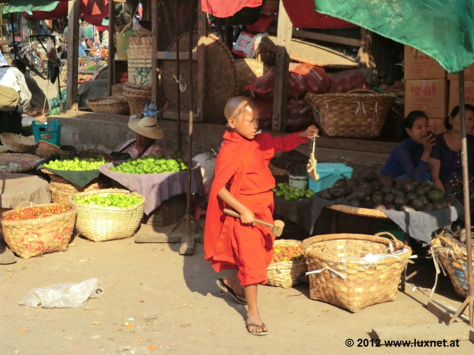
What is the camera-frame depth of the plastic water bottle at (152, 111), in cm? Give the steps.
Edges: (152, 100), (154, 118)
Physical span parallel to the image plane ≈ 25.7 cm
Span in pixels = √((154 − 152)² + (118 − 100)²) = 18 px
Focal length ≈ 560 px
Depth = focal length × physical span ÷ span in pixels = 560 × 25.7 ÷ 18 = 799.6 cm
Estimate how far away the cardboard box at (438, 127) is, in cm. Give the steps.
Edges: (429, 129), (446, 129)
Physical span parallel to the image plane ≈ 18.7 cm
Span in pixels = 446 − 429 = 17 px
Depth = focal length × physical span ÷ span in pixels = 560 × 18.7 ÷ 17 = 616.0 cm
